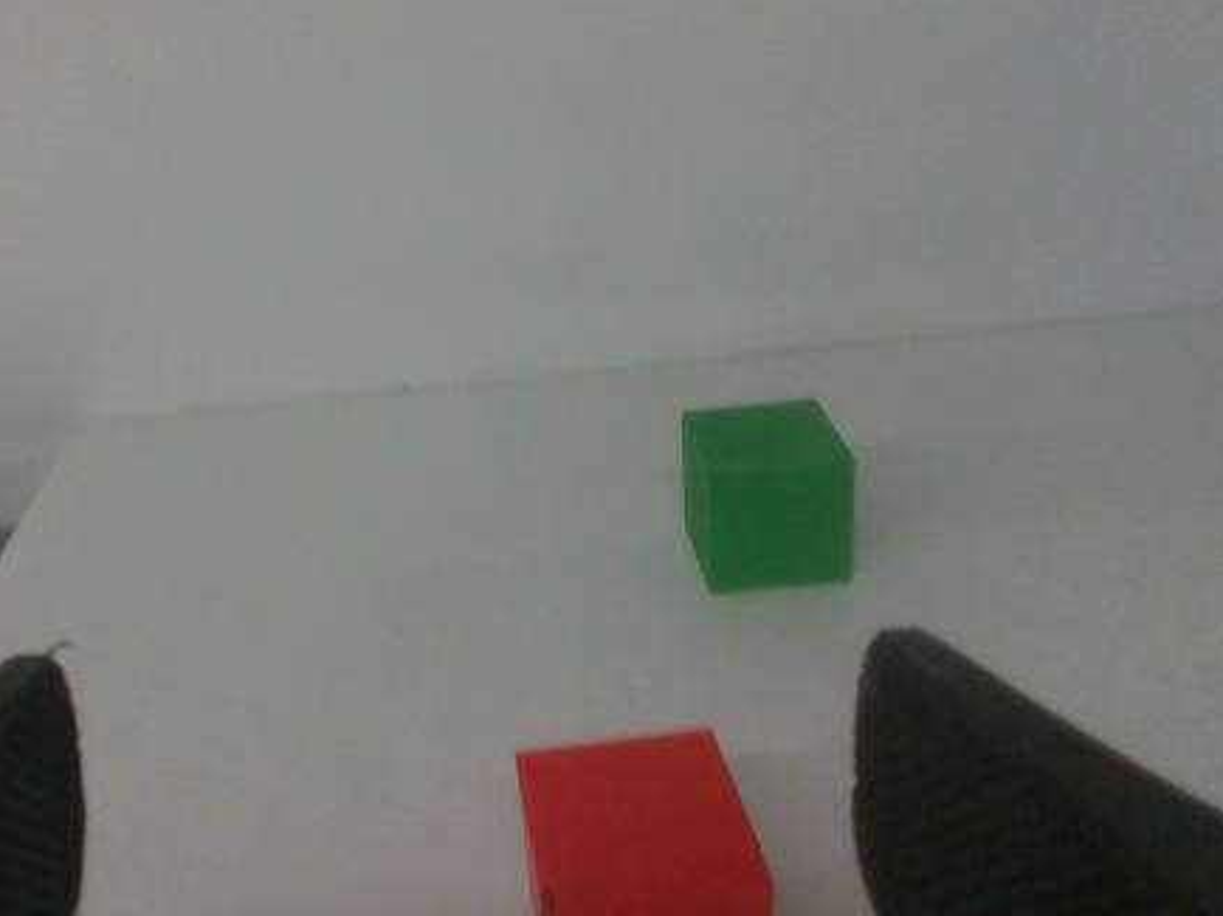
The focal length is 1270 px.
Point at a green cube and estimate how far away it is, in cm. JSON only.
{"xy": [767, 491], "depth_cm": 45.0}
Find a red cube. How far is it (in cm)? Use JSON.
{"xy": [643, 824], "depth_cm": 30.3}
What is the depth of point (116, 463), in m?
0.629
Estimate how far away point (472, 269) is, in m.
0.633
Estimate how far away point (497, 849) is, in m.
0.367
